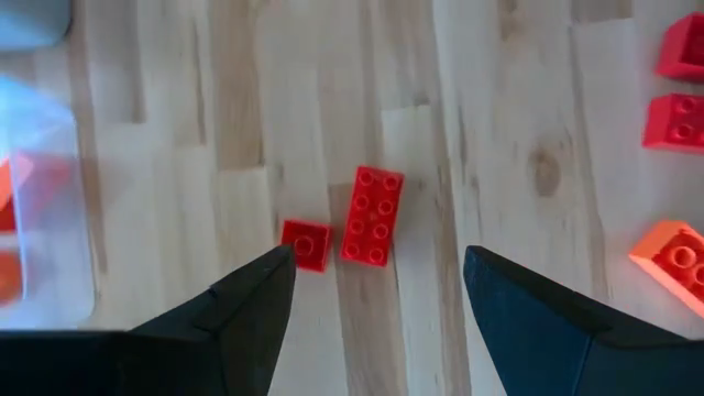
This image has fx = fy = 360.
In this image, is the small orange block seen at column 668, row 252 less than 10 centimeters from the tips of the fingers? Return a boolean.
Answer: false
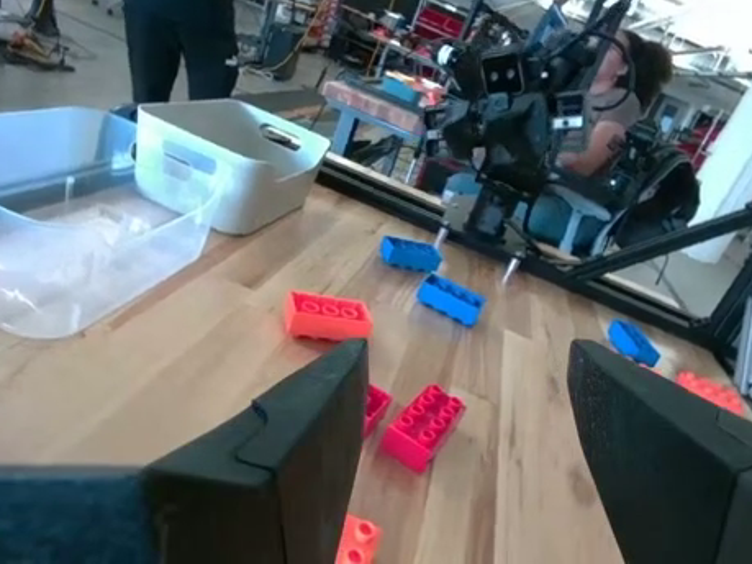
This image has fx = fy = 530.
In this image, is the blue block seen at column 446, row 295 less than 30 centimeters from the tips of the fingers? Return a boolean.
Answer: false
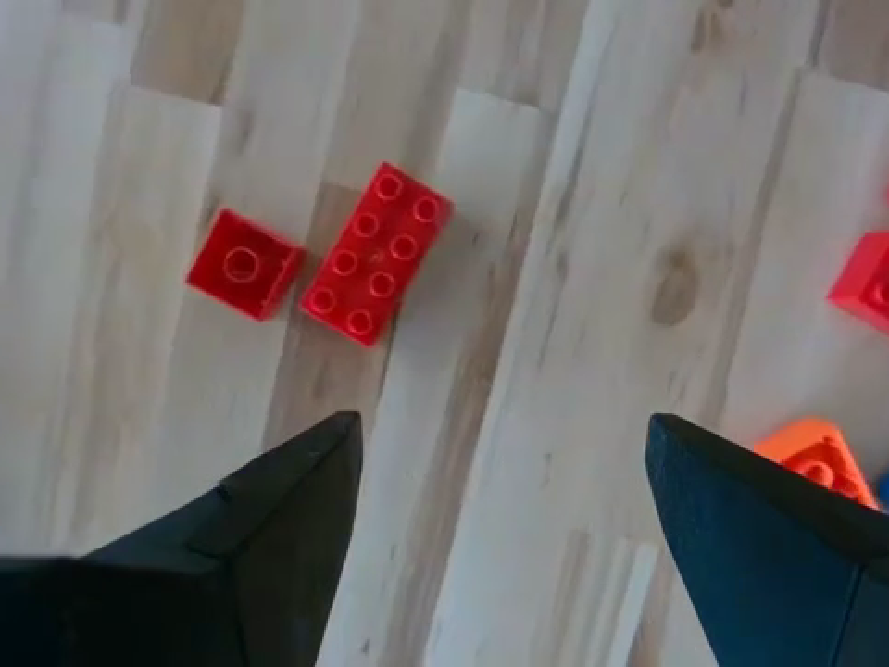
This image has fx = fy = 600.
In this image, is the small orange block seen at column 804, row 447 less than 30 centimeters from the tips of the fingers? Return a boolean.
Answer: true
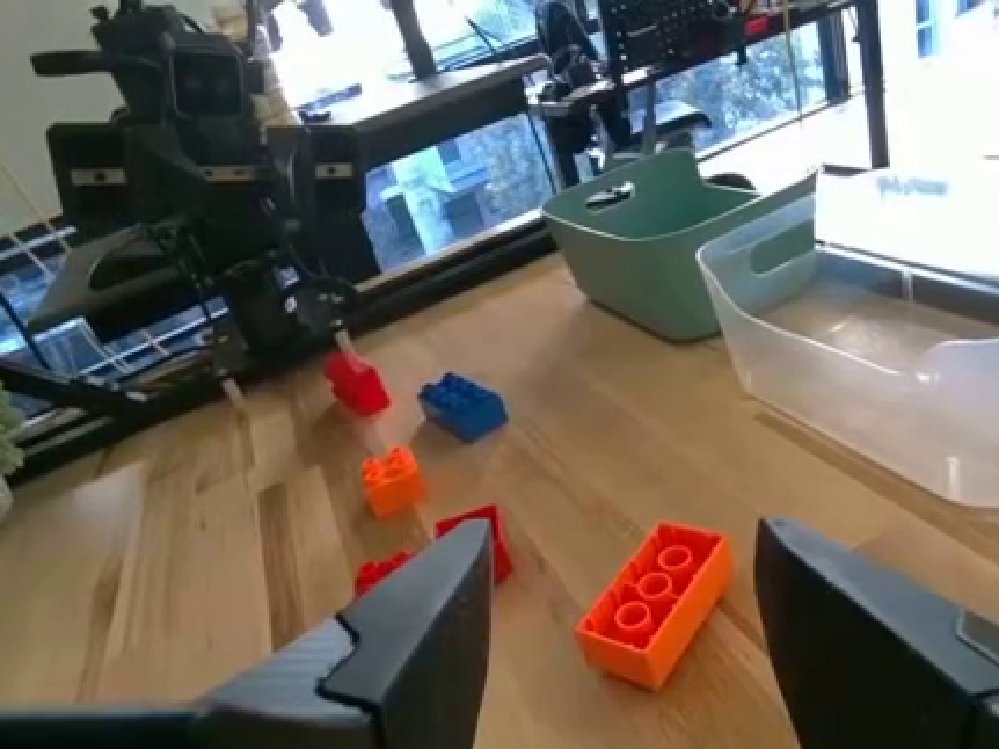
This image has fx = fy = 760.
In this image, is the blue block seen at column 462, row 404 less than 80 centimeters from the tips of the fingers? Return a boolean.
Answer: true
